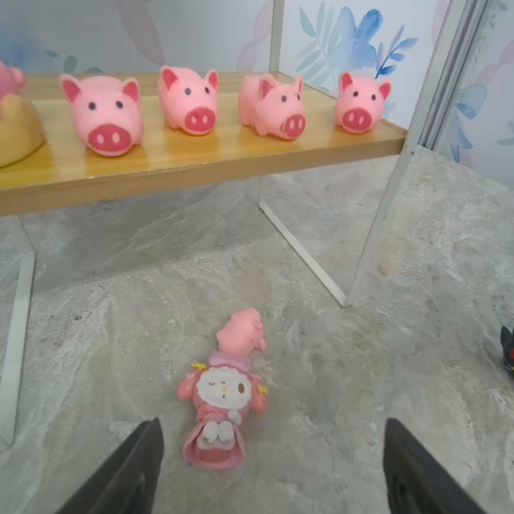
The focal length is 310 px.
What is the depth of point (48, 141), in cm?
15.7
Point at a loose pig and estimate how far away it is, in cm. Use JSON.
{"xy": [241, 333], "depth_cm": 24.6}
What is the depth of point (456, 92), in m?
0.675
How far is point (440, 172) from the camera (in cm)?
59.3
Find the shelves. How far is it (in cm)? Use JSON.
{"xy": [171, 177], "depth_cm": 15.1}
